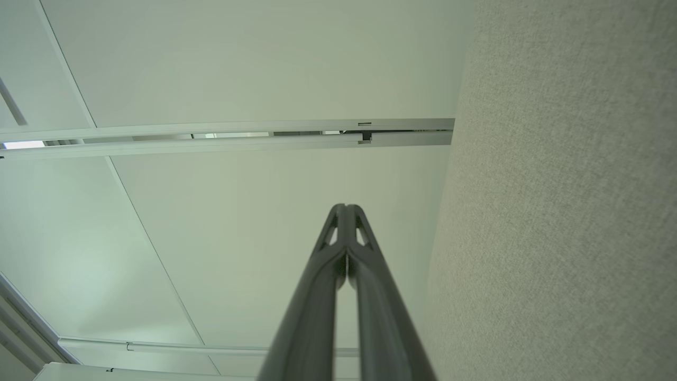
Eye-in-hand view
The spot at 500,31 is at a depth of 19.8 cm.
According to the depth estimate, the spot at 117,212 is 60.6 cm from the camera.
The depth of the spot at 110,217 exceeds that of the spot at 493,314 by 39.7 cm.
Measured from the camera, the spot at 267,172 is 52.4 cm away.
